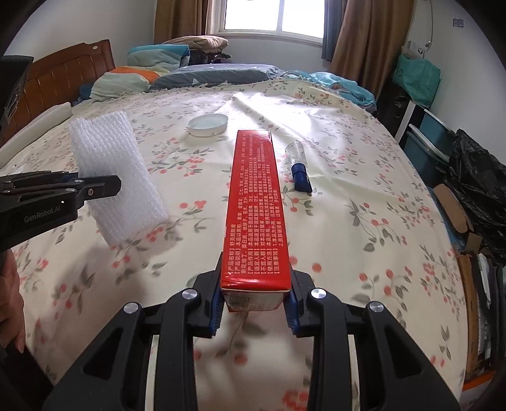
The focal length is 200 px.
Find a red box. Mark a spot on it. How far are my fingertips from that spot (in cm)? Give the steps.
Where the fingertips would meet: pixel (252, 263), depth ≈ 12.9 cm
Red box: pixel (255, 266), depth ≈ 8.2 cm
Forward = object depth − fingertip depth = 8.2 − 12.9 = -4.7 cm
Right of the fingertips ≈ 0.1 cm
Down from the fingertips ≈ -1.2 cm
Total distance = √(forward² + right² + down²) = √((-4.7)² + 0.1² + (-1.2)²) = 4.9 cm
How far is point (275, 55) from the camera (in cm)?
146.6
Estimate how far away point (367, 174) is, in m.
0.302
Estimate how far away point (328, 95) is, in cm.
59.1
